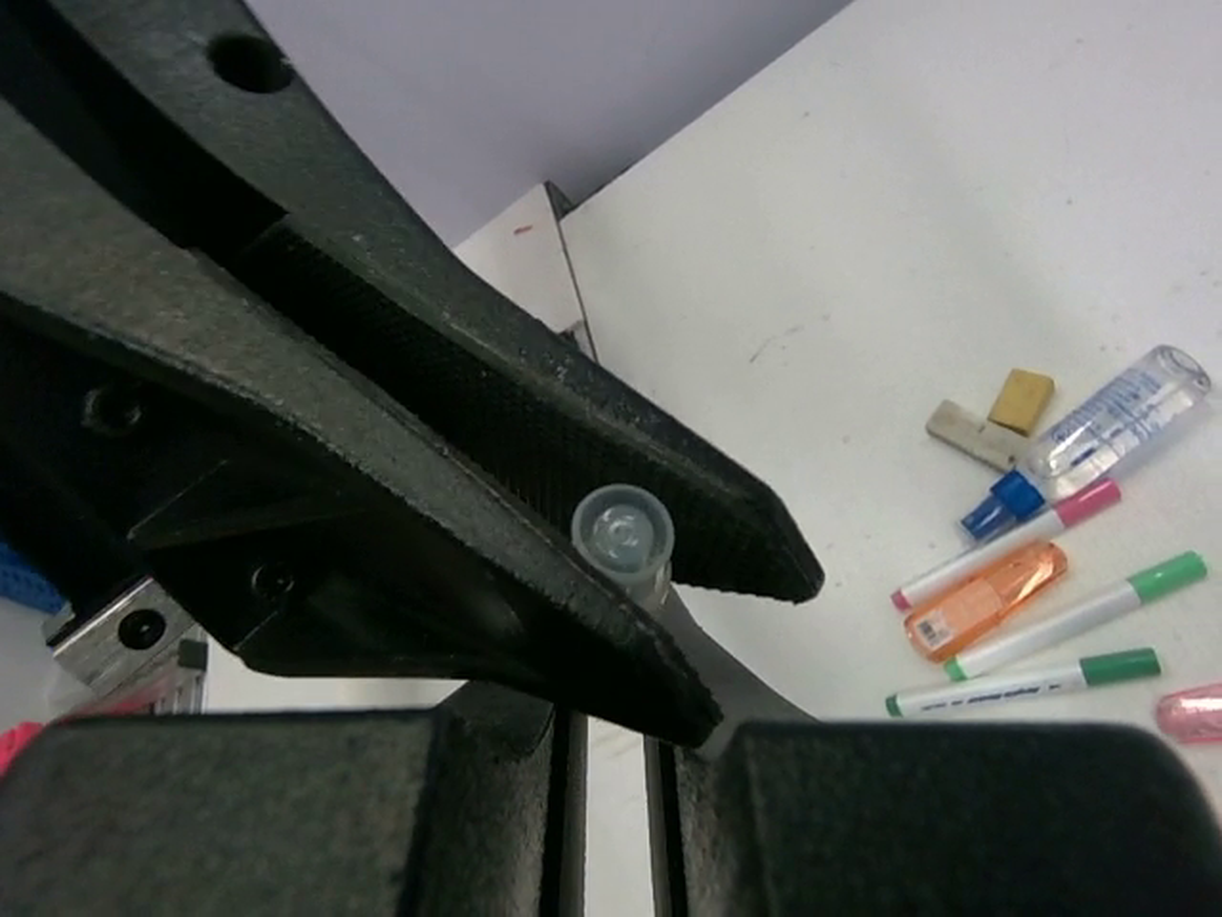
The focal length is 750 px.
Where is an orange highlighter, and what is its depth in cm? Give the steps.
Location: (944, 625)
Opposite edges: (913, 645), (1062, 551)
Size in the image = √((1062 − 913)² + (645 − 551)²) = 176 px
True size ≈ 8.5 cm
Depth = focal length × true size ÷ size in the image = 750 × 8.5 ÷ 176 = 36.2 cm
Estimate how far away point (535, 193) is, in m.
0.72
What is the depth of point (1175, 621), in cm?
33.8
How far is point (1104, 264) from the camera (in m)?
0.41
